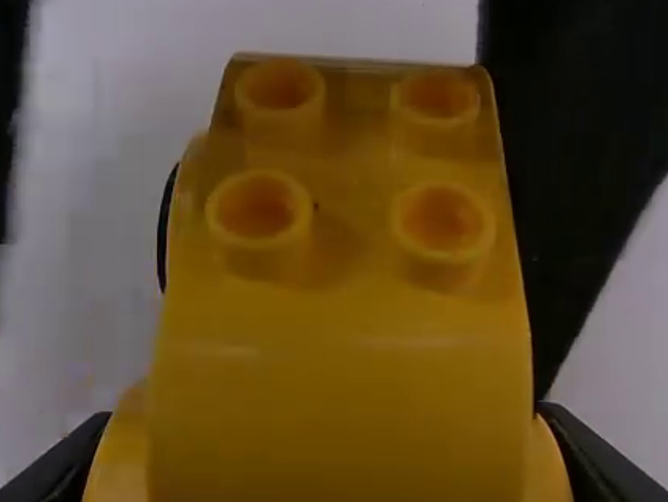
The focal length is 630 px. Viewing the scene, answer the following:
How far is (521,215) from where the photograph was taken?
0.220ft

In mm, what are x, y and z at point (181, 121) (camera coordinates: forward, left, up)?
(155, 38, 33)

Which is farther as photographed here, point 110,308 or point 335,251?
point 110,308

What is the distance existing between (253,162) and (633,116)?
39 millimetres

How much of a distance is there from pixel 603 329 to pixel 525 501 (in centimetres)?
6.2

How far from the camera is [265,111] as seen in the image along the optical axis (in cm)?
7.2

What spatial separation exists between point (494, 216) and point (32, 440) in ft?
0.291

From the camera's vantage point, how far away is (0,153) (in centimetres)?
8.3

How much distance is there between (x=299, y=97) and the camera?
7.7 centimetres

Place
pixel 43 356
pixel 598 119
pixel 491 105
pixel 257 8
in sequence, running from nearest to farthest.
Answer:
pixel 598 119, pixel 491 105, pixel 43 356, pixel 257 8

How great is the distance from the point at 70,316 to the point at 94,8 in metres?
0.109

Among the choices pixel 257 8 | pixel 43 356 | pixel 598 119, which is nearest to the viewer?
pixel 598 119

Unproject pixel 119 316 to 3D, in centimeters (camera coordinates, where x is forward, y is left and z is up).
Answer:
(12.2, 4.2, -1.3)

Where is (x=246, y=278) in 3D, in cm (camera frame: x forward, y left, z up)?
(6.1, 0.9, -0.3)

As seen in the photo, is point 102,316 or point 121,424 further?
point 102,316

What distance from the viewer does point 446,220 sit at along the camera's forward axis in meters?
0.064

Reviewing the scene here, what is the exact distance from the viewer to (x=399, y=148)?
0.072 m

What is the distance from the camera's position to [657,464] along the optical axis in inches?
4.20

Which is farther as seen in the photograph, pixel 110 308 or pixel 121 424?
pixel 110 308

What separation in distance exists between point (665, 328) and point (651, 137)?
0.083 metres

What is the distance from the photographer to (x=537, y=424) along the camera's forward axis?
0.079 metres

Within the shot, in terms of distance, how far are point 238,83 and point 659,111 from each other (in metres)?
0.047

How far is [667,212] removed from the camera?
0.141 m
